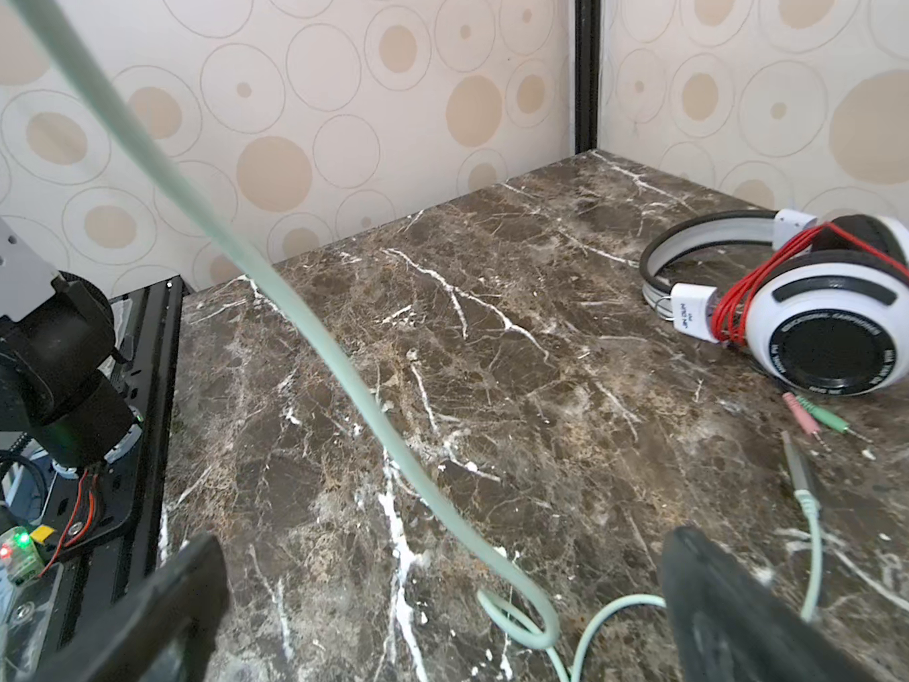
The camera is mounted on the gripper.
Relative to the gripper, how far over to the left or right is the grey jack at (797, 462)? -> Best guess: 22.5 centimeters right.
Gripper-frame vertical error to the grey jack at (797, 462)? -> Move 13.1 centimeters down.
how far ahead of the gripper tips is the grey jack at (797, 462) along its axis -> 14.7 centimeters along the approach axis.
